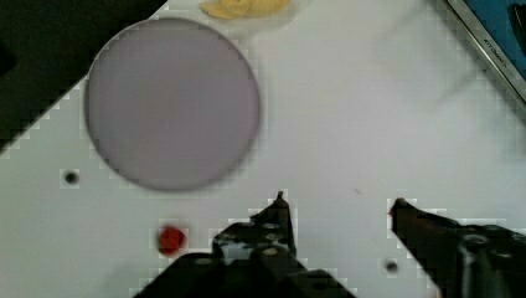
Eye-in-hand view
[request] I'm wondering whether the small red strawberry is less wide than 2.7 in. Return a boolean.
[reply] true
[request] How far away does the small red strawberry sit from the point where this was shot? A rough figure will do.
[reply] 22 in
